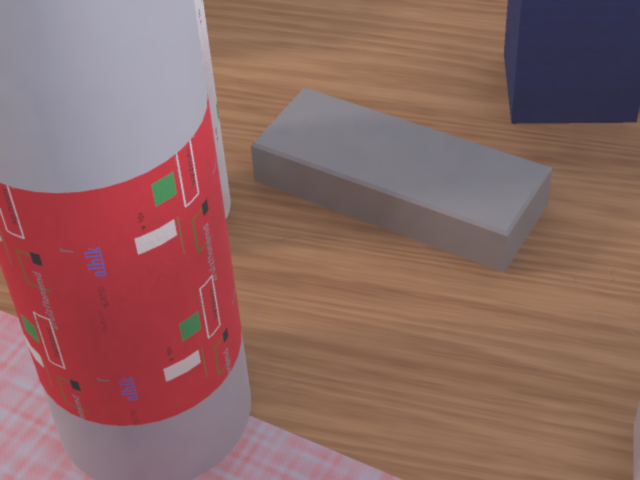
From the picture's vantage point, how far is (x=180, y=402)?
415 mm

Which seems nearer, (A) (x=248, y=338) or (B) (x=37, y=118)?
(B) (x=37, y=118)

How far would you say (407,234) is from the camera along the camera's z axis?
0.530 meters

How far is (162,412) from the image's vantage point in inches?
16.32

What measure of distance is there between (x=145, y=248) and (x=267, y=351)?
5.50 inches

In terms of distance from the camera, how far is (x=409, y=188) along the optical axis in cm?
51.9

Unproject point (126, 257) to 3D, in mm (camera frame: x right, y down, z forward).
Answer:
(-58, 5, 360)

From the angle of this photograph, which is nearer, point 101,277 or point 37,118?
point 37,118

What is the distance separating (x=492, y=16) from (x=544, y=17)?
112mm

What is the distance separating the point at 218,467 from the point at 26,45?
0.199 metres

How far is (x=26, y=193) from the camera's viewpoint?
341 mm

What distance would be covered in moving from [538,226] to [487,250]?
1.46 inches

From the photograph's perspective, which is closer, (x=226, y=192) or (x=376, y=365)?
(x=376, y=365)

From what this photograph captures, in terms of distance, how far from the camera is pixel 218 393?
429 millimetres

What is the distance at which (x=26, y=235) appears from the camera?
13.99 inches

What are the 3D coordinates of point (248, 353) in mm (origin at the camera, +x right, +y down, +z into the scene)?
(-29, 46, 490)

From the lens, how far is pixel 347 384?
477 mm

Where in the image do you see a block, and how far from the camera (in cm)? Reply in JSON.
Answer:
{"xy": [403, 177], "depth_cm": 52.5}
